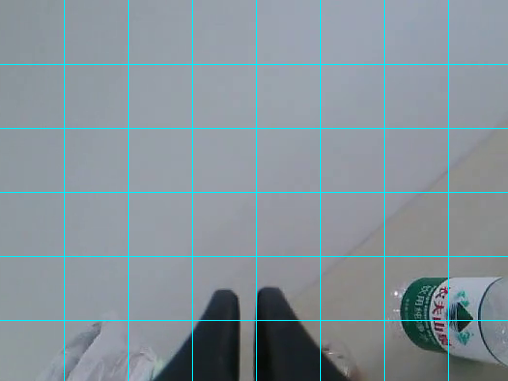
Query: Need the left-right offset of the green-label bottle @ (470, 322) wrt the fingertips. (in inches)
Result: right: 6.5 inches
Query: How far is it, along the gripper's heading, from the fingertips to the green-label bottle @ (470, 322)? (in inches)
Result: 7.5 inches
